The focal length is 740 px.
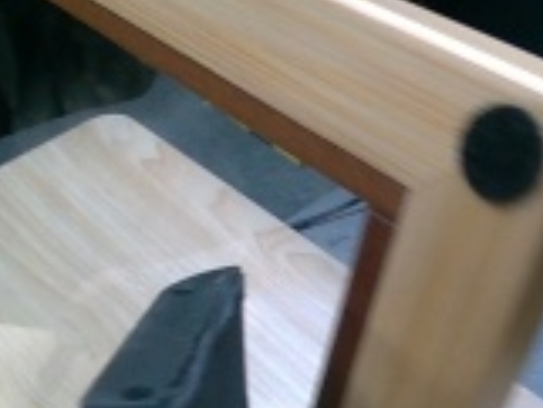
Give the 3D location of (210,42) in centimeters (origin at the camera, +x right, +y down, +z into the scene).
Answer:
(-0.7, -2.1, 9.8)

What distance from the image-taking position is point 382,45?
3.06 inches

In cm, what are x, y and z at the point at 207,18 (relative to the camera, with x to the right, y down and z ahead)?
(-0.8, -2.4, 9.8)

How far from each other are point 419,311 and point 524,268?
14 millimetres

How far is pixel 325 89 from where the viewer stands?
8.5 cm

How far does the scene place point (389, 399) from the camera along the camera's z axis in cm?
8.2

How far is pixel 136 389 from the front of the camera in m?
0.071

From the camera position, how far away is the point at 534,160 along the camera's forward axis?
0.071 meters

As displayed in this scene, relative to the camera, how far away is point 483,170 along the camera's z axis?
0.231ft

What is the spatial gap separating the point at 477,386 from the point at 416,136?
1.06 inches

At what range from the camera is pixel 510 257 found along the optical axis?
0.226 ft

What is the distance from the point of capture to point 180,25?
10.2 cm

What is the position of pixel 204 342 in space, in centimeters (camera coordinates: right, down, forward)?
(-0.7, 1.5, 8.1)

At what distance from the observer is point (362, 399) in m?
0.085
